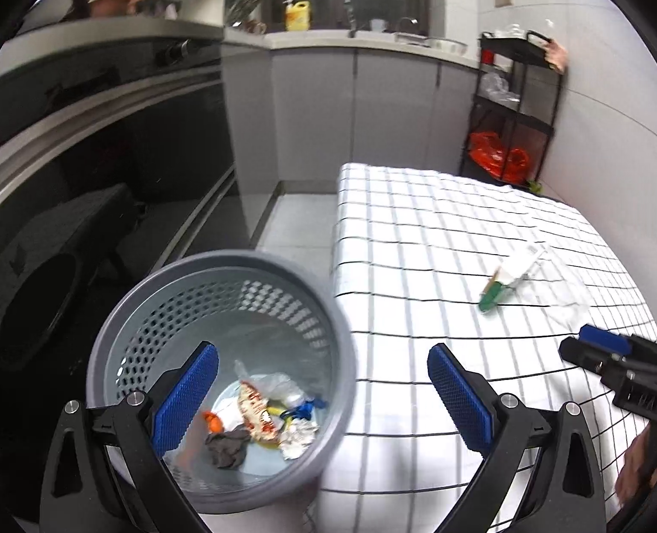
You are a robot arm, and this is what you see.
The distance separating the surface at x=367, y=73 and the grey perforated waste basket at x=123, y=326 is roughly 1156mm.
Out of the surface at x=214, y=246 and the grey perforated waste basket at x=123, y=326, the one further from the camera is the surface at x=214, y=246.
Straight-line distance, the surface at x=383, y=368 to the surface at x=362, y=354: 22mm.
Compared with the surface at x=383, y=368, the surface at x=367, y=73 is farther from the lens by 659mm.
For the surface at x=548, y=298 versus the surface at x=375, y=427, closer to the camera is the surface at x=375, y=427.
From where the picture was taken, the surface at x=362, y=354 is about 219mm away.
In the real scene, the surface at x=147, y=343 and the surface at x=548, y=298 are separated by 529mm, point to point.
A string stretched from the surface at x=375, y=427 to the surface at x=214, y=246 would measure 571mm.
